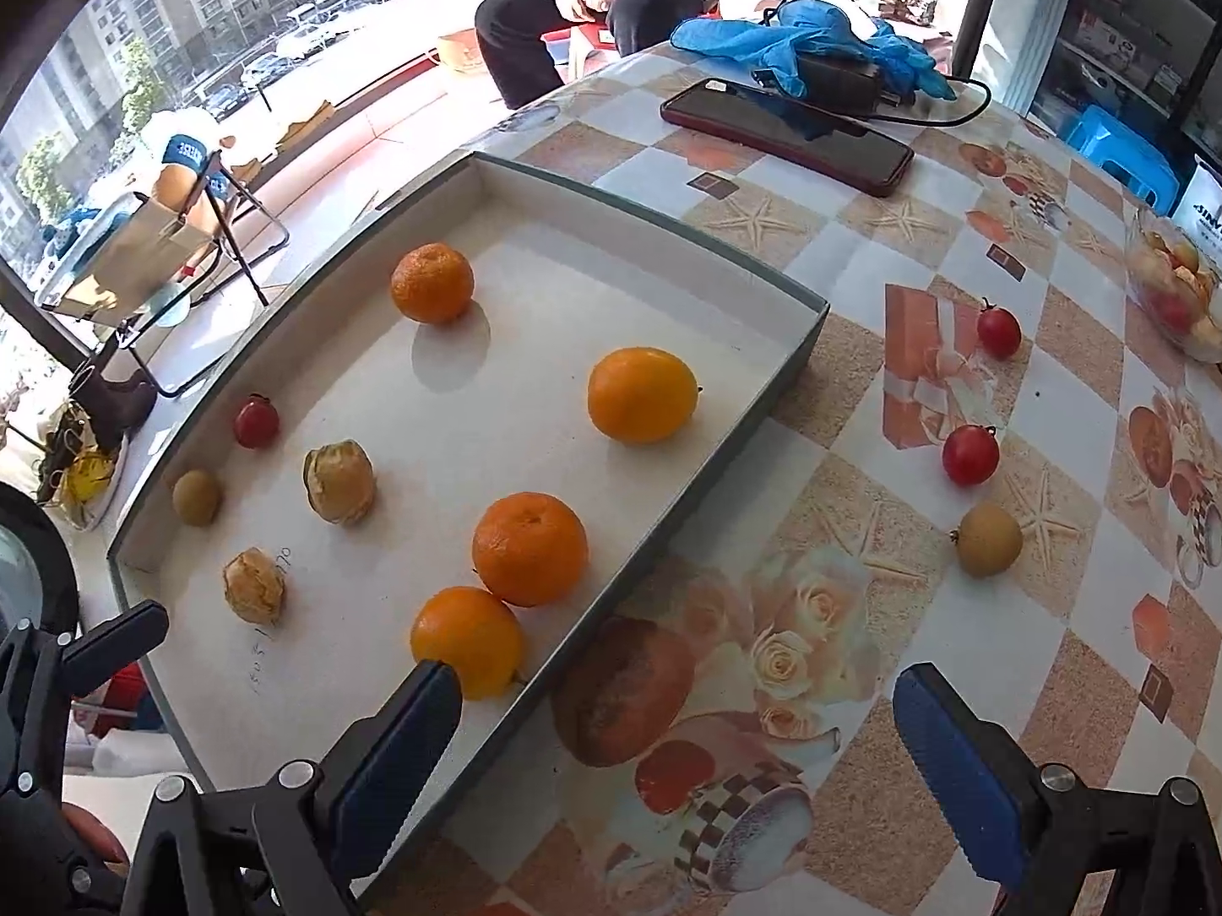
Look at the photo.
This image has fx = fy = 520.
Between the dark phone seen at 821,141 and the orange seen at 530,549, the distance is 29.6cm.
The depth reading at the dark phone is 25.4cm.
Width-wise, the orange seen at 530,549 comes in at 3.5cm.
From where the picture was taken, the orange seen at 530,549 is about 14.5cm away.
